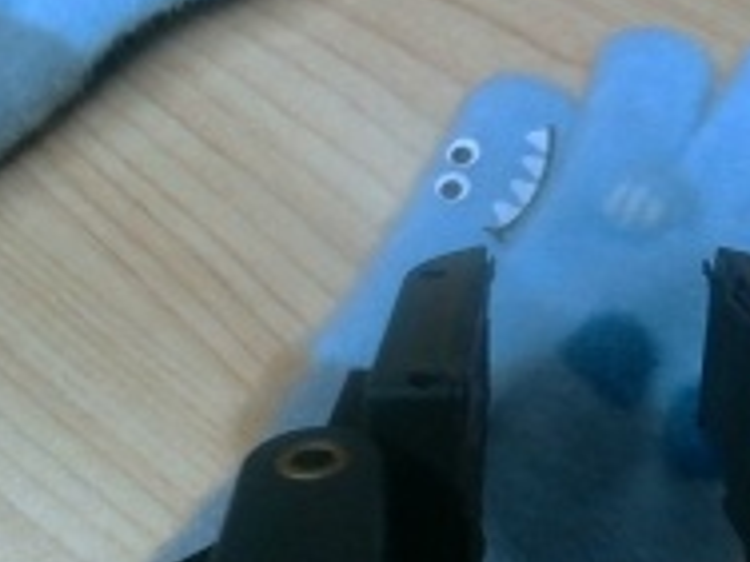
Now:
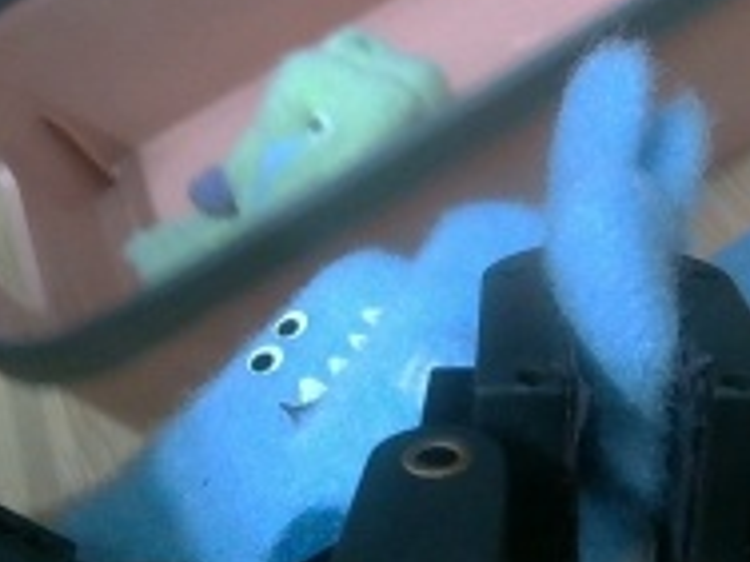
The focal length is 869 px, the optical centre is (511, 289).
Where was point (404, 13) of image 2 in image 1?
out of view
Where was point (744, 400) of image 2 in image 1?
on the gripper
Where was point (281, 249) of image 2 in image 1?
out of view
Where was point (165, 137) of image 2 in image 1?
out of view
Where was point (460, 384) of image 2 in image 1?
on the gripper
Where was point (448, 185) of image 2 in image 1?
out of view
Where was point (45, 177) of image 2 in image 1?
out of view
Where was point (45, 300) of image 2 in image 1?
out of view
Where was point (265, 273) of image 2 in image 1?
out of view
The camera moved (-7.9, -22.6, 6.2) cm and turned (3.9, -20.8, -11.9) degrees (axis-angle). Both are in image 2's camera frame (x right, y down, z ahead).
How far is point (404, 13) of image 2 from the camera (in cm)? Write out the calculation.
Match in image 1: out of view, so can't triangulate
Depth by eye: about 37.1 cm
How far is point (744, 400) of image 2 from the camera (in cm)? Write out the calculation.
Match in image 1: it moves with the camera, so can't triangulate
Depth by eye: about 7.4 cm
